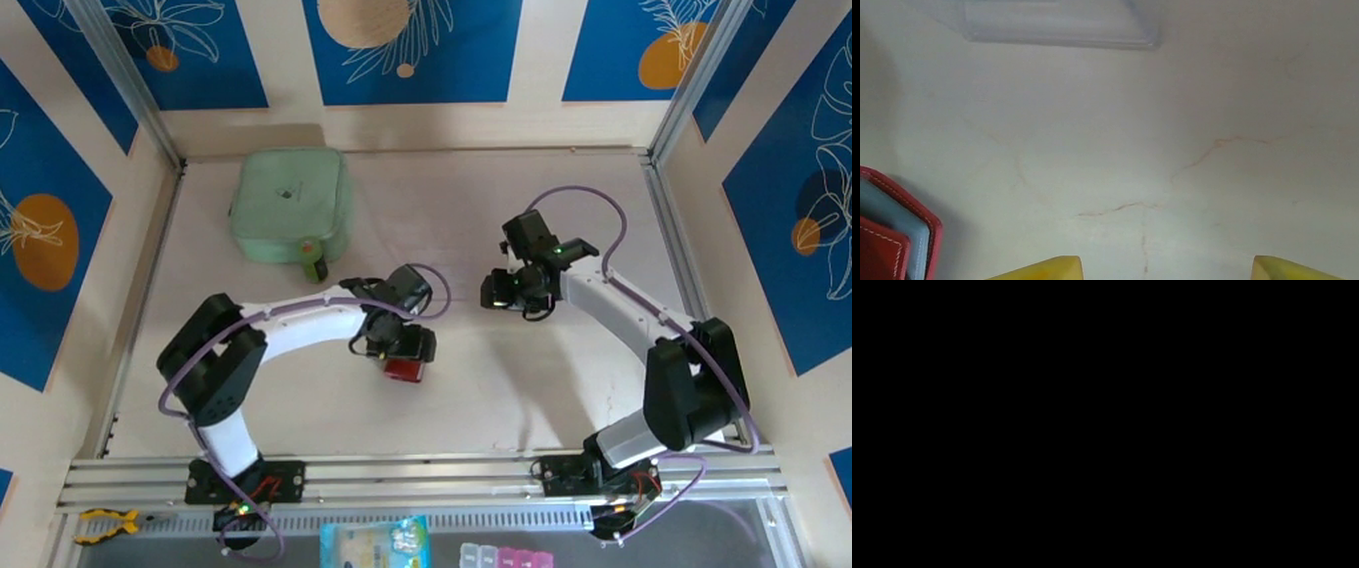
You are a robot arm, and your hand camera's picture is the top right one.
- How far does the arm still need to advance before the fingertips are even with the card holder @ (890, 240)? In m, please.
- 0.067 m
- The card holder @ (890, 240) - right of the hand or not?
- no
